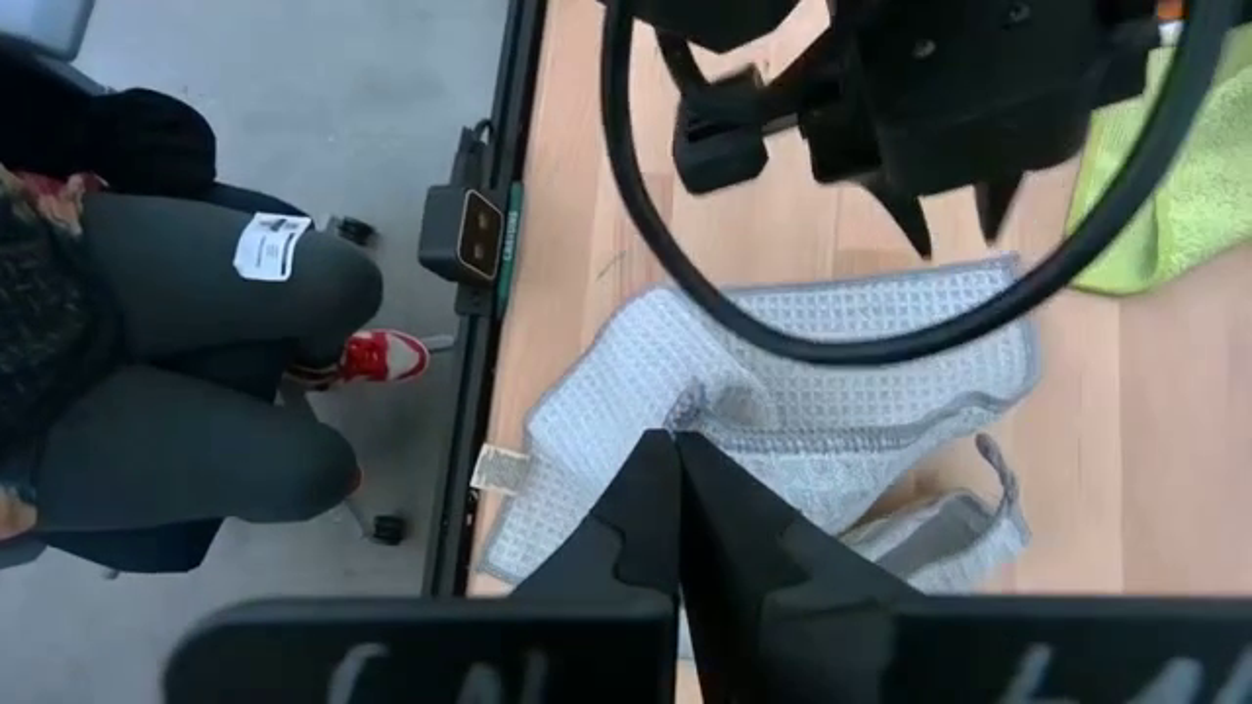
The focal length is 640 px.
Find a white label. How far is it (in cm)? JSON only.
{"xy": [270, 233], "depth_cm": 79.0}
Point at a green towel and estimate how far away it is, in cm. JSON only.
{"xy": [1194, 221], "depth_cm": 30.8}
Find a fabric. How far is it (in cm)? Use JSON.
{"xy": [941, 399], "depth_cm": 31.7}
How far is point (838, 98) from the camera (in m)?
0.211
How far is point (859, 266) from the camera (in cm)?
34.7
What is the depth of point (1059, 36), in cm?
14.0
